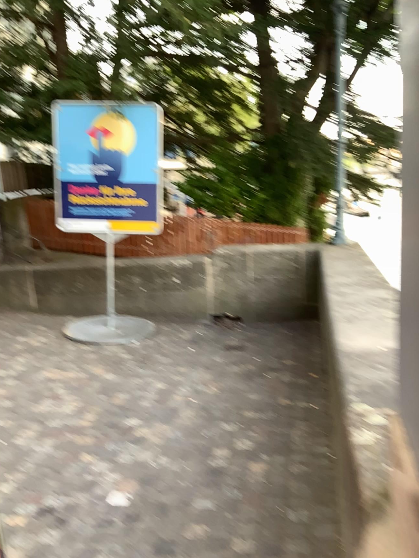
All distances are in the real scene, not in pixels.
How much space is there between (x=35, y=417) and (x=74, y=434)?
1.35ft

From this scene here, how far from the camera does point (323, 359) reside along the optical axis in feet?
14.3

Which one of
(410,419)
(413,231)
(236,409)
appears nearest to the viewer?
(413,231)

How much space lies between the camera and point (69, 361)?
15.0 feet

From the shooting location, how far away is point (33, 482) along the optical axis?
8.55ft

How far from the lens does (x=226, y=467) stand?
2.67 meters

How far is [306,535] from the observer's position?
2.10 metres

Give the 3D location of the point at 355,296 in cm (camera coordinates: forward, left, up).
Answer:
(320, -90, -11)

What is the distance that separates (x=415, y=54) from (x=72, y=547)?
2.14 metres

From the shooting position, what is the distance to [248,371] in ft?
13.6

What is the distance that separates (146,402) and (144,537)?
1.46m

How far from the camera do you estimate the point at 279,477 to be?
8.32 ft

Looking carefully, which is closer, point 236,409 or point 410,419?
point 410,419

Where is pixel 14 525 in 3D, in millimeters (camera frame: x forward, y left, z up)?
(2263, 858, -1085)

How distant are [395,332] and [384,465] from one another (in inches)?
52.6

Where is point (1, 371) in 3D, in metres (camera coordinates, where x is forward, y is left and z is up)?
(4.32, 1.74, -0.77)

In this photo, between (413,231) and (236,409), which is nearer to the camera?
(413,231)

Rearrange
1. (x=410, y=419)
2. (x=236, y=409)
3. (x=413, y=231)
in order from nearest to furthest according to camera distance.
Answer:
(x=413, y=231) < (x=410, y=419) < (x=236, y=409)

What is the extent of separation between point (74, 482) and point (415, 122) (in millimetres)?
2403

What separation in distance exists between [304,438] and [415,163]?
2.39 m

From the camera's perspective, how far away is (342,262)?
4391 mm

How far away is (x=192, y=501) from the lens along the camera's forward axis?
2394 mm
